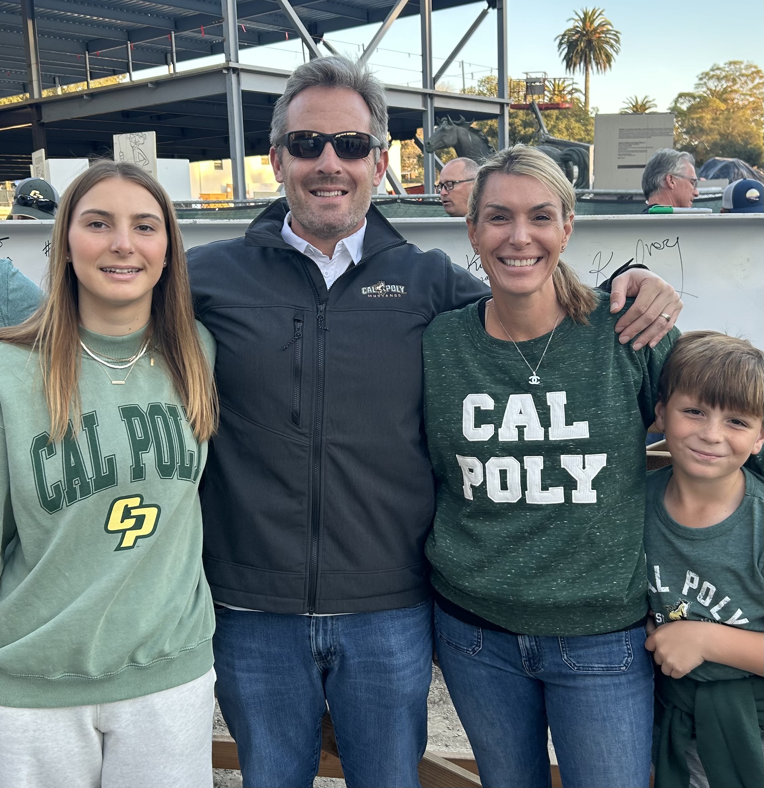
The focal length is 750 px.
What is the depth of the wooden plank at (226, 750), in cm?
322.9
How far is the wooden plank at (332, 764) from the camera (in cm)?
318.9
